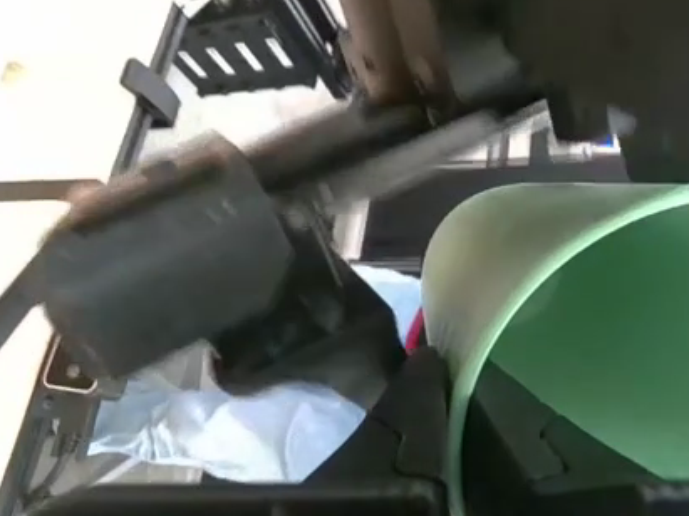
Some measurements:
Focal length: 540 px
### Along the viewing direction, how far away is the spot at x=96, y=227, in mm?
Its depth is about 113 mm.

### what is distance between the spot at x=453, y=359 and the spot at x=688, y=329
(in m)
It comes to 0.088 m.

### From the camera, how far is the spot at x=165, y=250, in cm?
The spot at x=165, y=250 sits about 11.2 cm away.

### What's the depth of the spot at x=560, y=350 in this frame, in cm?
The camera is 16.4 cm from the spot at x=560, y=350.

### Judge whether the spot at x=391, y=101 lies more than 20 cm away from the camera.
No.

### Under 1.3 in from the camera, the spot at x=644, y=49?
No.

